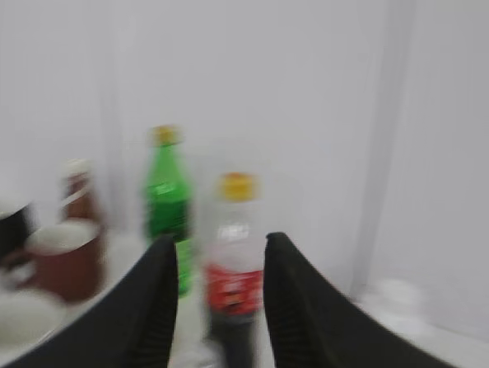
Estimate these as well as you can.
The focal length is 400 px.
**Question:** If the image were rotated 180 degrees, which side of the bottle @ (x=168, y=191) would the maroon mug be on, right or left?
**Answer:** Right.

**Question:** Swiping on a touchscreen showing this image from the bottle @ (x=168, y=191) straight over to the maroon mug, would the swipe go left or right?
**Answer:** Left.

